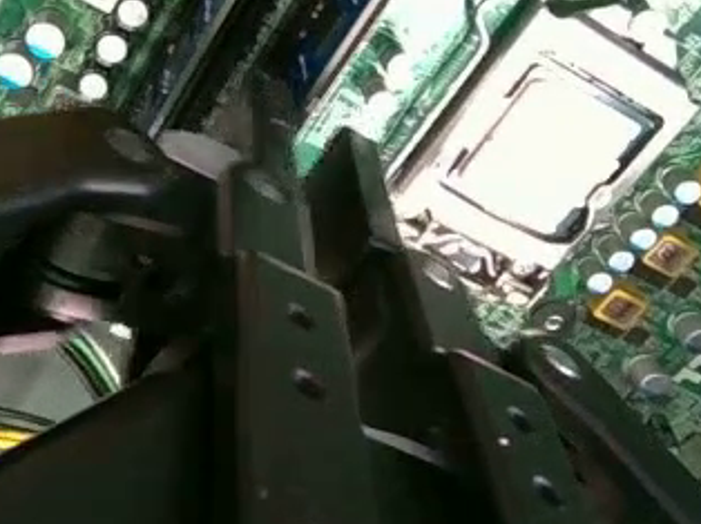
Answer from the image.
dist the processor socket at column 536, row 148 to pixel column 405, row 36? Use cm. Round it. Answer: 4 cm.
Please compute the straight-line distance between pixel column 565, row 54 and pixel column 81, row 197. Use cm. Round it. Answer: 12 cm.
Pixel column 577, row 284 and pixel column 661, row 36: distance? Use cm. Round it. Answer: 6 cm.
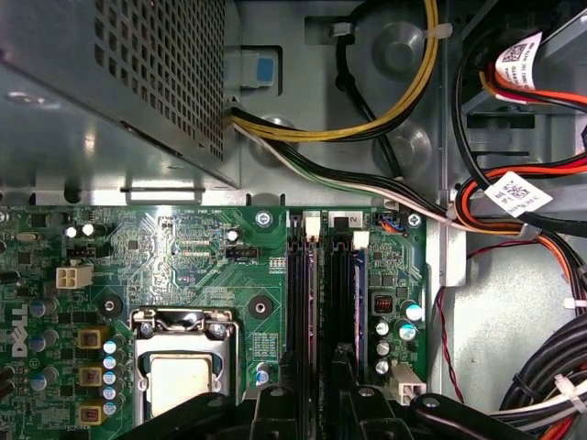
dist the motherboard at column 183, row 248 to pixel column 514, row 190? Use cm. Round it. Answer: 14 cm.
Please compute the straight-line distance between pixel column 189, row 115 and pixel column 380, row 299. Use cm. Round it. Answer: 12 cm.
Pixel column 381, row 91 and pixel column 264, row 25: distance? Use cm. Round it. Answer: 7 cm.
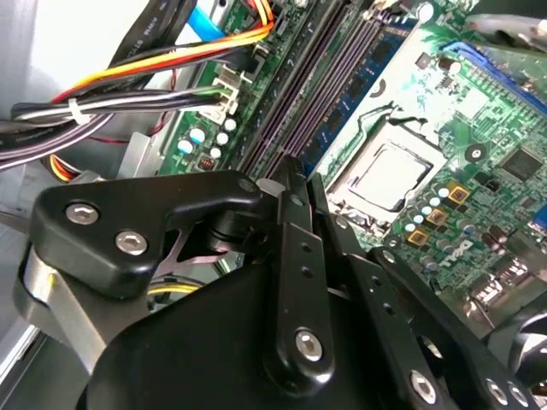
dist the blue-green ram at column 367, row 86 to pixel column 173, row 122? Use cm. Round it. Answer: 10 cm.
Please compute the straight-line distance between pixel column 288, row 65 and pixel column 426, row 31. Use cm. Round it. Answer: 7 cm.
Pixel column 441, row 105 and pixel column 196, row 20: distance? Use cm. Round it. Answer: 13 cm.
